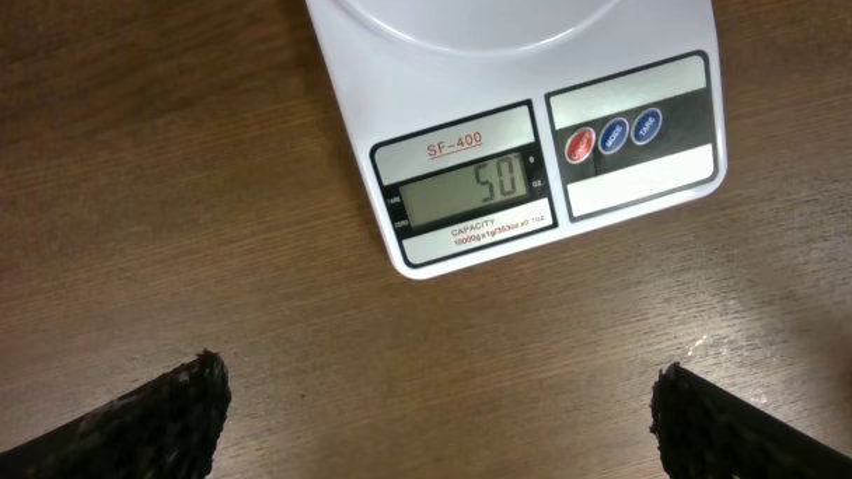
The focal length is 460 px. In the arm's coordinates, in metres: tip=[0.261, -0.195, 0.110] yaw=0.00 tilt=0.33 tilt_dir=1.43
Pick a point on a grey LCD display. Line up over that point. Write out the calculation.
Grey LCD display: pixel (474, 186)
Where the gripper would land: (436, 273)
Error right in the picture: about 0.015 m
Error up in the picture: about 0.038 m
Picture right, in the arm's axes = (cos(yaw), sin(yaw)) = (cos(0.00), sin(0.00)) = (1.000, 0.000)
Picture up, in the arm's axes = (-sin(yaw), cos(yaw)) = (0.000, 1.000)
Move = error right * picture right + error up * picture up = 0.015 * (1.000, 0.000) + 0.038 * (0.000, 1.000) = (0.015, 0.038) m
Target = tip + move = (0.261, -0.195) + (0.015, 0.038) = (0.276, -0.157) m
Length of the move = sqrt(0.015^2 + 0.038^2) = 0.041 m
Already lined up (within 0.02 m)? 0.041 >= 0.02, so no
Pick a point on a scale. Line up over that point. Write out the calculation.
Scale: pixel (527, 86)
Where the gripper would land: (436, 273)
Error right in the picture: about 0.036 m
Error up in the picture: about 0.079 m
Picture right, in the arm's axes = (cos(yaw), sin(yaw)) = (cos(0.00), sin(0.00)) = (1.000, 0.000)
Picture up, in the arm's axes = (-sin(yaw), cos(yaw)) = (0.000, 1.000)
Move = error right * picture right + error up * picture up = 0.036 * (1.000, 0.000) + 0.079 * (0.000, 1.000) = (0.036, 0.079) m
Target = tip + move = (0.261, -0.195) + (0.036, 0.079) = (0.297, -0.116) m
Length of the move = sqrt(0.036^2 + 0.079^2) = 0.087 m
Already lined up (within 0.02 m)? 0.087 >= 0.02, so no
